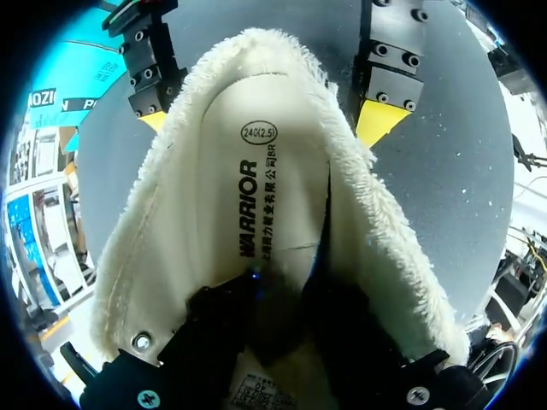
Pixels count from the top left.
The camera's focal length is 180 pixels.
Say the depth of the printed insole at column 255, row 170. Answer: approximately 8.0cm
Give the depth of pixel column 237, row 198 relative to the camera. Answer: approximately 8.3cm
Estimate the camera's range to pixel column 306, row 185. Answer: approximately 8.1cm
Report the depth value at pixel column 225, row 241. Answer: approximately 8.8cm
